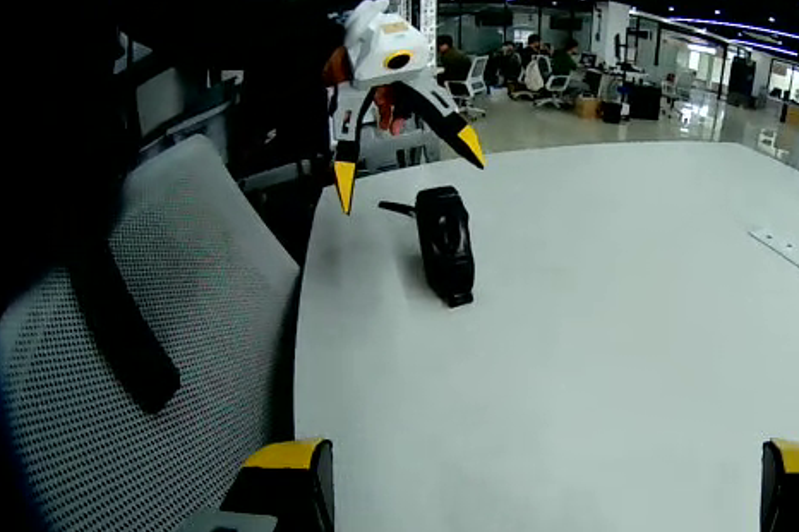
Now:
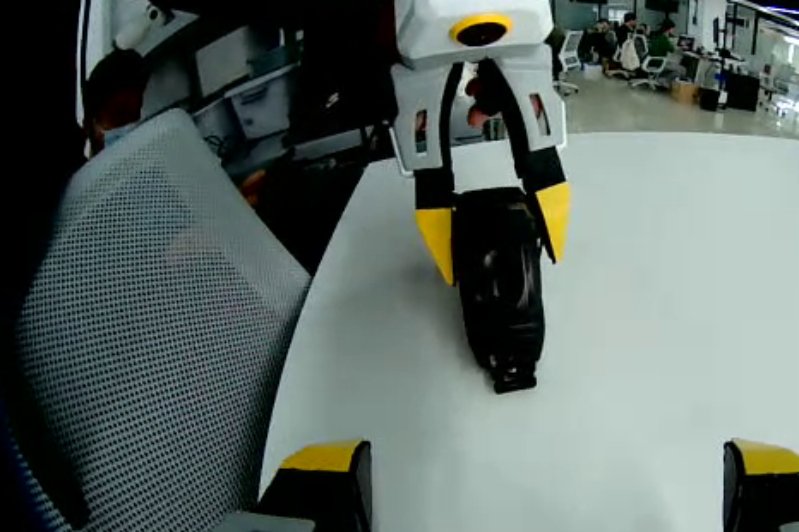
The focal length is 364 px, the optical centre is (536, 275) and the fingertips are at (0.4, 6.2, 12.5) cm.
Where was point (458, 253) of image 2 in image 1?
[421, 224]
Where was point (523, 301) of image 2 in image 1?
[460, 249]
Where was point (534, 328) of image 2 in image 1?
[468, 267]
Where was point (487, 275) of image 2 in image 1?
[441, 229]
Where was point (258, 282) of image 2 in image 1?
[265, 270]
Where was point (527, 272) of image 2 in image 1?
[461, 230]
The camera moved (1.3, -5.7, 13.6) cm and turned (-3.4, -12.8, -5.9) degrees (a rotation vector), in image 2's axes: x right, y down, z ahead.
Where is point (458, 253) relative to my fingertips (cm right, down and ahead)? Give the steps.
Match in image 1: (421, 224)
Lens distortion: too large to triangulate
Estimated depth: about 18.9 cm
Right of the camera = (x - centre x) * depth / focal length = (458 - 536) * 18.9 / 364 = -4.0 cm
Down from the camera = (y - centre y) * depth / focal length = (253 - 275) * 18.9 / 364 = -1.1 cm
From the fingertips = (right, down, depth) - fingertips = (-4.0, -1.1, 18.9) - (0.4, 6.2, 12.5) = (-4.4, -7.3, 6.4) cm
Would closing now pinch that exact spot? no
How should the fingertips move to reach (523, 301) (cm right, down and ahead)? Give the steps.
Match in image 1: (460, 249)
Lens distortion: small
Without the rotation = (460, 249) rotated by (3.4, 12.8, 5.9) degrees = (546, 224)
Disparity in y = 224 - 301 = -77 px
Pixels from centre = 224 - 275 = -51 px
Depth = (focal length * move down - pixels from centre * move ahead) / disparity = (364 * (-5.7) - (-51) * 13.6) / (-77) = (-2074.8 - (-693.6)) / (-77) = -1381.2 / (-77) = 17.9 cm
Right of the camera = (x - centre x) * depth / focal length = (523 - 536) * 17.9 / 364 = -0.6 cm
Down from the camera = (y - centre y) * depth / focal length = (301 - 275) * 17.9 / 364 = 1.3 cm
From the fingertips = (right, down, depth) - fingertips = (-0.6, 1.3, 17.9) - (0.4, 6.2, 12.5) = (-1.0, -4.9, 5.4) cm
Would closing now pinch that exact spot? no
